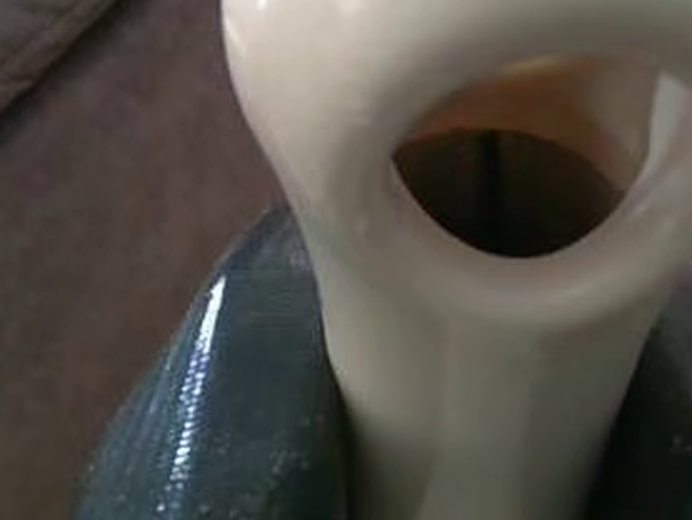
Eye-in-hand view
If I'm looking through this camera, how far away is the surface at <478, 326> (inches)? 2.3 inches
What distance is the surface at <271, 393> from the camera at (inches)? 2.5 inches
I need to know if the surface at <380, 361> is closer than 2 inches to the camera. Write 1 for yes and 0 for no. 0
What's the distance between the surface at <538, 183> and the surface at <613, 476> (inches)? 0.8 inches
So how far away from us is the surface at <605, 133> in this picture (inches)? 2.5 inches
